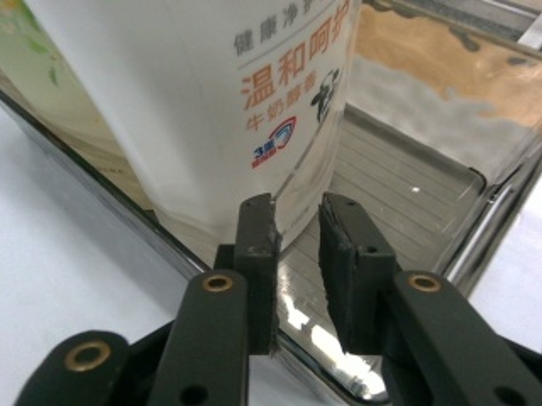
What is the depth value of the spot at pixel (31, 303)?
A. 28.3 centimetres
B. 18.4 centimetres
B. 18.4 centimetres

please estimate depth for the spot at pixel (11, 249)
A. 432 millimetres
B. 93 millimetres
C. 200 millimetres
C. 200 millimetres

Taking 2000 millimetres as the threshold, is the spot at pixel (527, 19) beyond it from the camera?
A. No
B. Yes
A. No

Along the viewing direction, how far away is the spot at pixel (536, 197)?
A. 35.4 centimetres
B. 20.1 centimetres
B. 20.1 centimetres

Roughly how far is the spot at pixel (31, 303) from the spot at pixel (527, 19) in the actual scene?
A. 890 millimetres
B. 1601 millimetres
B. 1601 millimetres

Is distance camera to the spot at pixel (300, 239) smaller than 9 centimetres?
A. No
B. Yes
A. No

